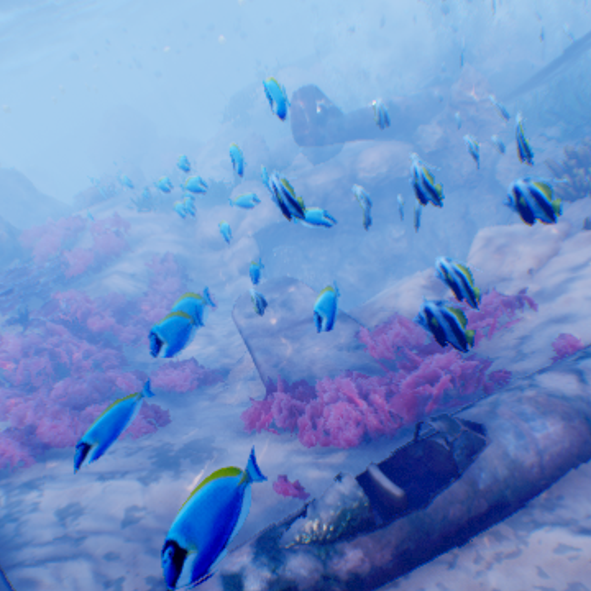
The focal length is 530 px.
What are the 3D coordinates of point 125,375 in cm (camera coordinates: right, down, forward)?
(-369, 175, 1102)

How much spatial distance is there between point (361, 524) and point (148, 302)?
1110 centimetres

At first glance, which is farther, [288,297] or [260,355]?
[288,297]

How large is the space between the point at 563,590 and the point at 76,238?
19412 millimetres

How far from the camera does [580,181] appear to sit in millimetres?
10819

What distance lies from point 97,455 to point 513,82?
71.7 feet

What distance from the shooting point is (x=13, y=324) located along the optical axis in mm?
13591

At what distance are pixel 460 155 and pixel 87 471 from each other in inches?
575

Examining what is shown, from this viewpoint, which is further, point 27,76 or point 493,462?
point 27,76

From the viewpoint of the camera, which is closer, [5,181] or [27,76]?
[5,181]

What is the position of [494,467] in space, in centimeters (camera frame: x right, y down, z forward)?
(214, 187, 560)

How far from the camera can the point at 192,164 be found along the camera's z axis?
32.2m

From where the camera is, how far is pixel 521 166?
15763 millimetres

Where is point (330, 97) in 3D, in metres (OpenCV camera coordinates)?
(2.00, -11.72, 33.87)

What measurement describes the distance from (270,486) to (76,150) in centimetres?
5791

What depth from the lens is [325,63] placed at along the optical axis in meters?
45.9

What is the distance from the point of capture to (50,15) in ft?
130

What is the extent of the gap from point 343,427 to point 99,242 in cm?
1435

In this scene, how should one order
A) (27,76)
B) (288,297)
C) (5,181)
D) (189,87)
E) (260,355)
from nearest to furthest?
(260,355) < (288,297) < (5,181) < (189,87) < (27,76)

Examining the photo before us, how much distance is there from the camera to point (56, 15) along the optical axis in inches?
1592

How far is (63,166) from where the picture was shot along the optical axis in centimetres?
5671

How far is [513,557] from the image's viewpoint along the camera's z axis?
510 cm

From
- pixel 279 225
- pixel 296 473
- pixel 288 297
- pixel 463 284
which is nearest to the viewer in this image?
pixel 463 284
